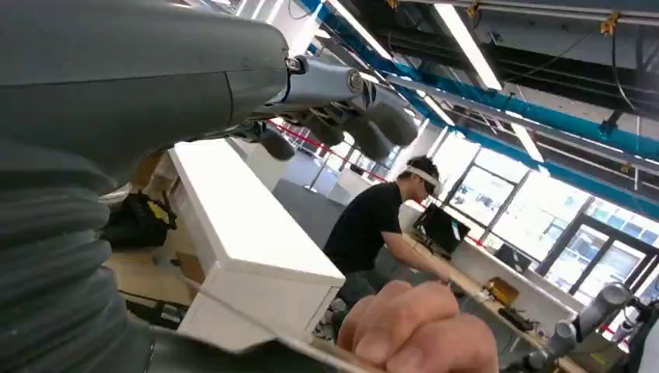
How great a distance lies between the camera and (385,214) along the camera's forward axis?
1833 mm

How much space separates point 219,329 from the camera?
0.416 meters

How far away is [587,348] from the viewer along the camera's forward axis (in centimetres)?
183.1

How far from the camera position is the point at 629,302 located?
134.6cm
